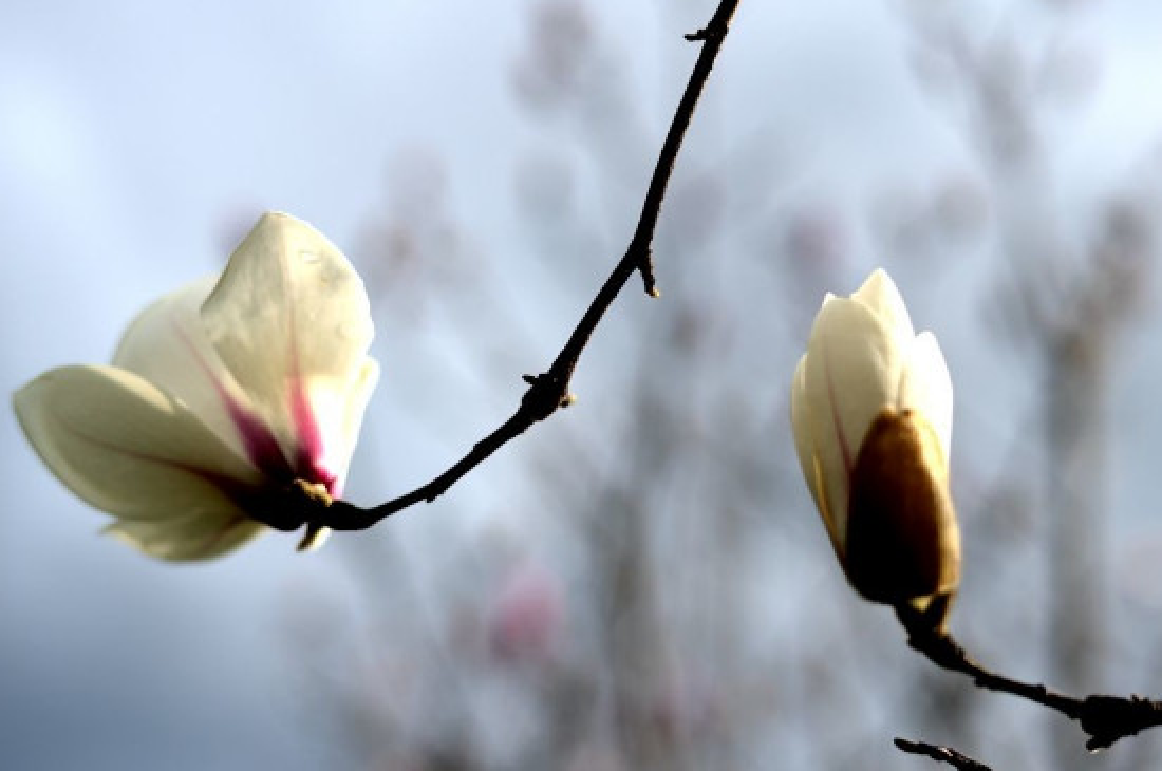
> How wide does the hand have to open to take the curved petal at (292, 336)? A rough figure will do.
4 centimeters
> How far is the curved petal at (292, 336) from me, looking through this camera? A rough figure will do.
57 centimeters
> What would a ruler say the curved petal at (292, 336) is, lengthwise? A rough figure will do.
7 centimeters
